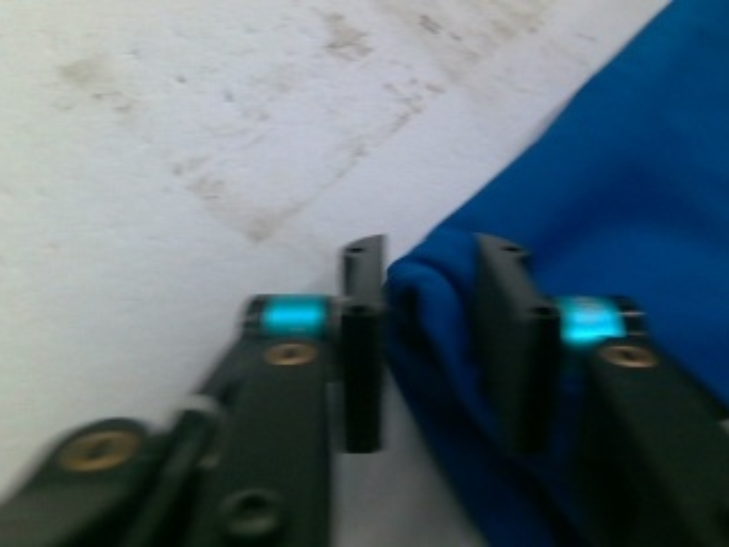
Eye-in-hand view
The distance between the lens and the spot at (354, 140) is 13.8 cm.
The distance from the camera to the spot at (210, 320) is 10.9 cm.
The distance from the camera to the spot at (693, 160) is 15.1 cm.
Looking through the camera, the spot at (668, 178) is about 14.5 cm away.
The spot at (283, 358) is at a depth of 7.2 cm.
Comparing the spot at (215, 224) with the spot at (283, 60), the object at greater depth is the spot at (283, 60).
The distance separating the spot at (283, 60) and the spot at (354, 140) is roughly 3.6 cm.
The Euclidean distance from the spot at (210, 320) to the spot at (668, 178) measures 13.6 cm.
